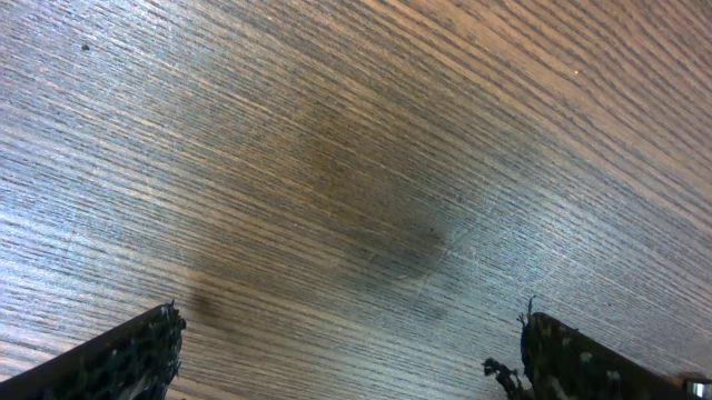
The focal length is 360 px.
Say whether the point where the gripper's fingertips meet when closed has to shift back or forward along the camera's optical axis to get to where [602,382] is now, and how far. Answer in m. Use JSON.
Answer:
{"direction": "back", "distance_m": 0.028}

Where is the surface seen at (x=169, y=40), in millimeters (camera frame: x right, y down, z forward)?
(-45, -38, 85)

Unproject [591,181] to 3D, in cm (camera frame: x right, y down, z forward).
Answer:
(7.7, -0.6, 11.8)

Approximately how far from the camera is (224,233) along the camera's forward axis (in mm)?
101

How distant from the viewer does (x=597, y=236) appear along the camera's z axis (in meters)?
0.124

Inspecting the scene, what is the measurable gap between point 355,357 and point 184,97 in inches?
3.71

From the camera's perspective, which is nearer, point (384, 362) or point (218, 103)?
point (218, 103)

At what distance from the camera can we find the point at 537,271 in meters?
0.124

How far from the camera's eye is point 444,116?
10.3 cm

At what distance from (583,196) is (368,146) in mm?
75

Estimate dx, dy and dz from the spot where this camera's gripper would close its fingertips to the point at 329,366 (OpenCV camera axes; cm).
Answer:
(-0.8, 2.1, 2.5)

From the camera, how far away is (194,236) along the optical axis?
0.100 metres

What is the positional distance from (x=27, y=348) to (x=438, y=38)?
0.467 feet

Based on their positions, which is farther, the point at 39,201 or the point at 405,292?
the point at 405,292

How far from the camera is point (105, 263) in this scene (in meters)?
0.097

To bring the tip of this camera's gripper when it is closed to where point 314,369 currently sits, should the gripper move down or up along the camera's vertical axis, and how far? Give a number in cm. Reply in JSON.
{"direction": "down", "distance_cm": 2.2}

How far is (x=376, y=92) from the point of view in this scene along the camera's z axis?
9.7 cm

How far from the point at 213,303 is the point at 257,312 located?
13 millimetres

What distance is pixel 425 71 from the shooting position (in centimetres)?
9.8

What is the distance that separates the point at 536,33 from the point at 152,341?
0.420ft

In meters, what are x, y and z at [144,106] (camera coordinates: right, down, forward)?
(-0.052, -0.023, 0.088)

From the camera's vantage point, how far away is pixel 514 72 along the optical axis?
103 mm

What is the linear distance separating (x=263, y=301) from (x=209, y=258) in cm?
2.1

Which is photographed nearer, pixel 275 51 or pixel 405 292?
pixel 275 51

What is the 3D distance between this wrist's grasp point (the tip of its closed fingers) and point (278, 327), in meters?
0.029
